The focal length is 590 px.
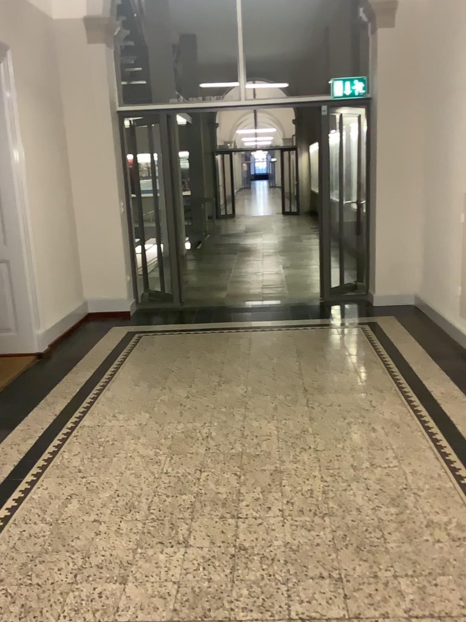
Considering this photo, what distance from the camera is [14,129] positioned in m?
4.76

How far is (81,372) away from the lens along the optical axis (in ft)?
15.0

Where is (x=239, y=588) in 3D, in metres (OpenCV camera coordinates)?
(0.02, 1.00, 2.17)

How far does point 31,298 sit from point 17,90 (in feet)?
5.63

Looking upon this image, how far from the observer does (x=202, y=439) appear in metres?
3.37

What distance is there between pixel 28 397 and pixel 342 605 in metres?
2.77

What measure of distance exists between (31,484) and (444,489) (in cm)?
197

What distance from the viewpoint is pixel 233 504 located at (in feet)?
8.89

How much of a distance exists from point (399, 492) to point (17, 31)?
4603 mm

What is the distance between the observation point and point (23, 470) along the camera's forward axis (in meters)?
3.09

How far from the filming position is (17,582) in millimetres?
2266

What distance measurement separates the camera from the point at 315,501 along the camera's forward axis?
2694 millimetres

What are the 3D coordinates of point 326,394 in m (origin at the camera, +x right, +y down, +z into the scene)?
(0.61, 0.55, 3.92)

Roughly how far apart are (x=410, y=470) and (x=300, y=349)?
2.05m

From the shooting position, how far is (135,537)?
8.21 ft

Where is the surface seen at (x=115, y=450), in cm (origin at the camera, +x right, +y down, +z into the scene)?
(-64, 76, 328)

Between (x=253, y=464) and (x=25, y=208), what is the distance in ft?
9.93

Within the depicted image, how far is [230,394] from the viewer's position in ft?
13.2

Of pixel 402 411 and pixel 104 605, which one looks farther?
pixel 402 411
